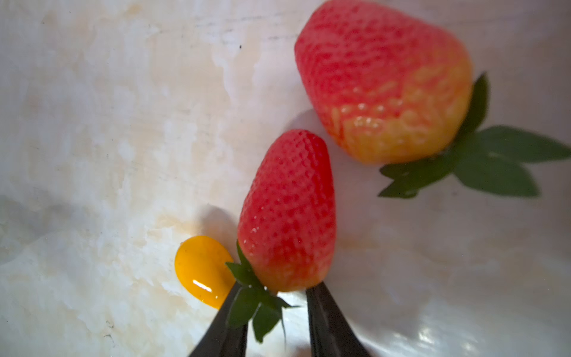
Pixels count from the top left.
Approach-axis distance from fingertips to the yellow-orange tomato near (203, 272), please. 0.2 in
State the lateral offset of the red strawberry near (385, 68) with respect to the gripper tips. right by 1.2 in
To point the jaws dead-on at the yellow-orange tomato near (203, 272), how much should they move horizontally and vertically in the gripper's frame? left by 1.5 in, then up by 0.1 in
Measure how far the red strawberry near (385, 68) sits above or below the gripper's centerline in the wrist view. up by 3.4 in
